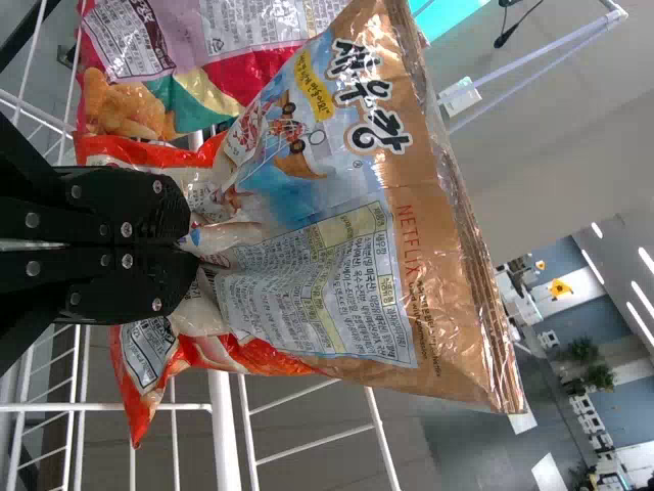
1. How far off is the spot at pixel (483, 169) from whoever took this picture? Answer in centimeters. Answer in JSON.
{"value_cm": 128.2}
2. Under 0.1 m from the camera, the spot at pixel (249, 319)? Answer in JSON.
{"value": false}
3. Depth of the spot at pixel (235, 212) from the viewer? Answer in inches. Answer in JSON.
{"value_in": 6.3}
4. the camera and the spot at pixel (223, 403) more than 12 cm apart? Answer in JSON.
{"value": true}
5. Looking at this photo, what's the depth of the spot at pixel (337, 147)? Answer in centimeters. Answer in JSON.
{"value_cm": 13.2}
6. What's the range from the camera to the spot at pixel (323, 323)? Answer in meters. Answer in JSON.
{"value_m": 0.118}
